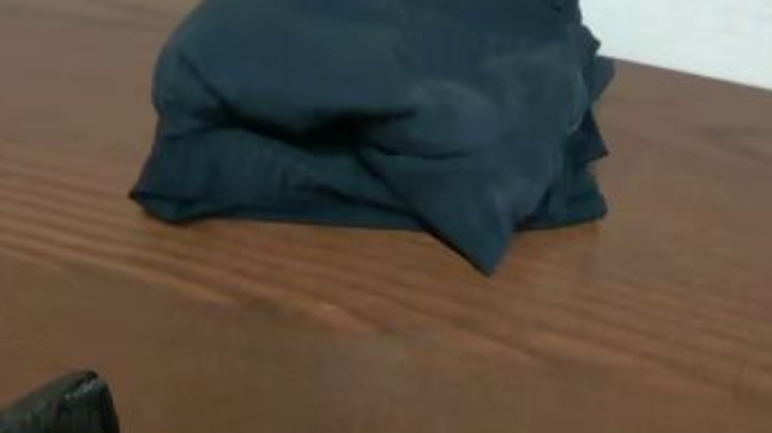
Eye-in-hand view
**Are the gripper fingertips closer than 100 mm to the black fabric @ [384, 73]?
A: No
B: Yes**
A

